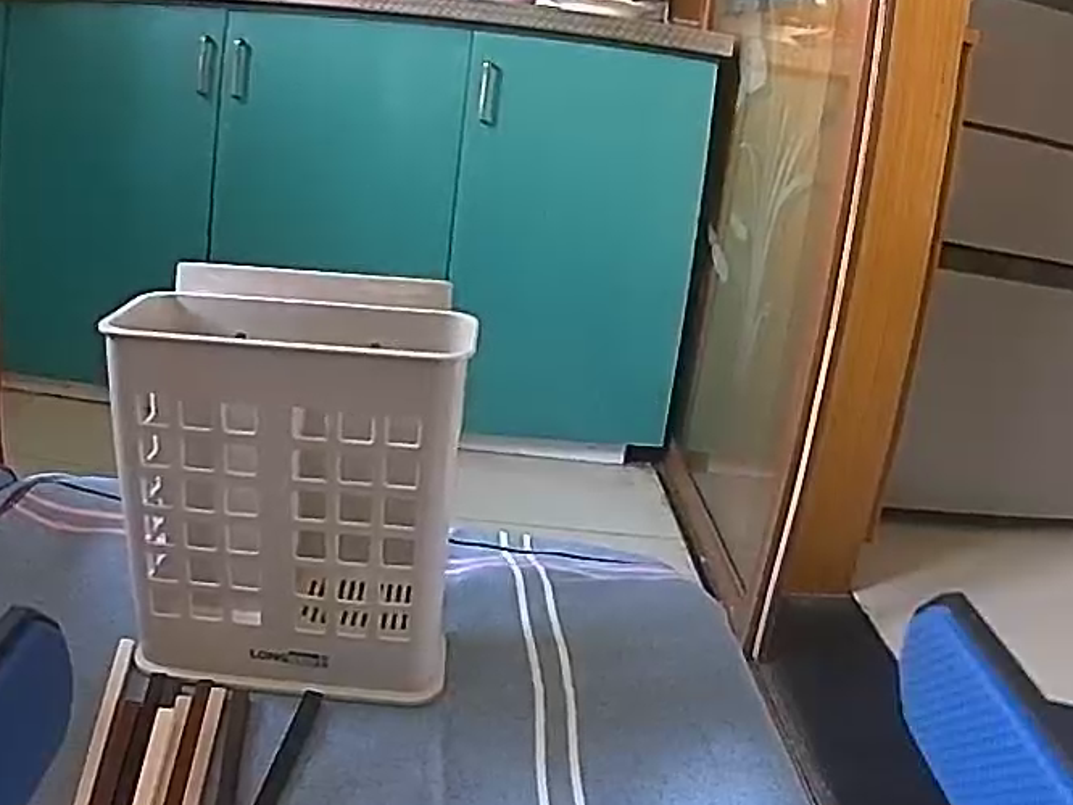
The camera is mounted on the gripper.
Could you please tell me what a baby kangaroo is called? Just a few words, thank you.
A joey
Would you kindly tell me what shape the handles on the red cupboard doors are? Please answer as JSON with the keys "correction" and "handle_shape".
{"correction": "The cupboard doors are teal green, not red.", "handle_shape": "narrow vertical bars"}
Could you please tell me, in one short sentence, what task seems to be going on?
The gripper seems to be handling chopsticks or similar thin sticks near an upright holder, perhaps to put them into it.
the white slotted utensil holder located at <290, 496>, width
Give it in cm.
The white slotted utensil holder located at <290, 496>: about 13.1 cm.
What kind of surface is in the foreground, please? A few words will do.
A grey-blue cloth with white stripes
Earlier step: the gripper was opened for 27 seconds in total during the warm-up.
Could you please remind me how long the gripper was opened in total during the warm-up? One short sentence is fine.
The gripper was opened for 27 seconds in total during the warm-up.
